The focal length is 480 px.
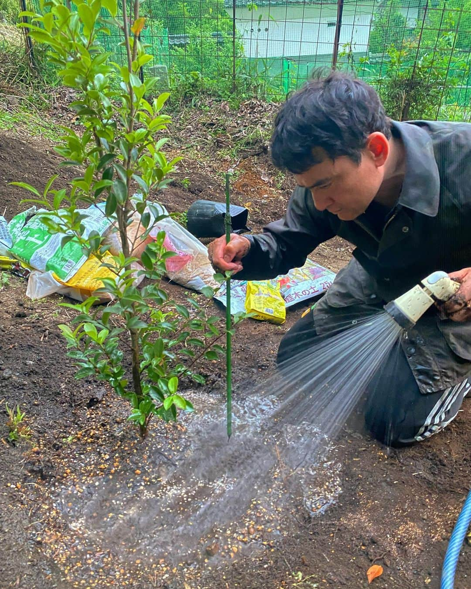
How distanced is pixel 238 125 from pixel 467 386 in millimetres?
4213

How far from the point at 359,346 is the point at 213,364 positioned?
81 centimetres

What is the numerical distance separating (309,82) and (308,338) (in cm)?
138

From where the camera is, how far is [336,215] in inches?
93.1

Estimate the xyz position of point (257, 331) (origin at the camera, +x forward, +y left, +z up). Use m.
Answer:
(2.99, -0.13, -0.23)

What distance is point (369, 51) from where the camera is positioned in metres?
5.92

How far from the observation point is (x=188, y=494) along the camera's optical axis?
75.5 inches

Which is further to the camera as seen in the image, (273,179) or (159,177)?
(273,179)

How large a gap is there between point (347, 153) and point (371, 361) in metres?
1.26

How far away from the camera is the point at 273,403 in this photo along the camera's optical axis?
2455mm

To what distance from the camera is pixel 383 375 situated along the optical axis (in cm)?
240

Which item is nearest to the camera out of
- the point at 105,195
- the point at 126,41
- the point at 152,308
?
the point at 126,41

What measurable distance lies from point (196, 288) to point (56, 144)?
2450mm

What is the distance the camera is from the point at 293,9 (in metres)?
10.4

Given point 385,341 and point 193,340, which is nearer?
point 193,340

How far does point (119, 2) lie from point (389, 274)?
5.57 m

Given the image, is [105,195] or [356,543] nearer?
[356,543]

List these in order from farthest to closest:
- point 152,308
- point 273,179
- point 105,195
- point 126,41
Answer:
point 273,179 > point 105,195 > point 152,308 > point 126,41

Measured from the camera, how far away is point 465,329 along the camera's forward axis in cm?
220

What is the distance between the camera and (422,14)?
19.4 ft

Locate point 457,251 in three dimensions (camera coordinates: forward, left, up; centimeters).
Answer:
(210, -97, 19)

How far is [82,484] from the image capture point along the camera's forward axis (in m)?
1.88

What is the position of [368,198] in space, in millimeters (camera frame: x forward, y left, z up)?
(1886, -518, 373)
